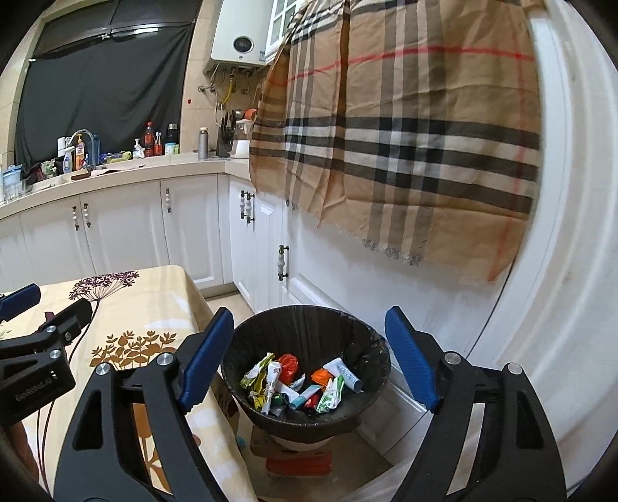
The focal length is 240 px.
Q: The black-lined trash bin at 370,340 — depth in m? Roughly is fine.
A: about 0.41m
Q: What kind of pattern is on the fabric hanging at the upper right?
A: Plaid
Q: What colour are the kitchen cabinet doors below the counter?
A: White
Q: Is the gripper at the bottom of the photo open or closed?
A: Open
